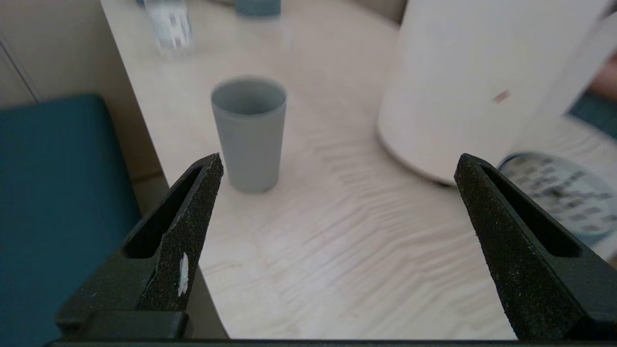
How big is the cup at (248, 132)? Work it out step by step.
Real size ≈ 12.6 cm
Endpoints: (248, 77), (248, 193)
Apparent size = 193 − 77 = 116 px
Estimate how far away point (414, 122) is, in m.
0.36
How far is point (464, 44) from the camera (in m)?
0.29
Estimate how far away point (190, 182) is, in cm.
10.7
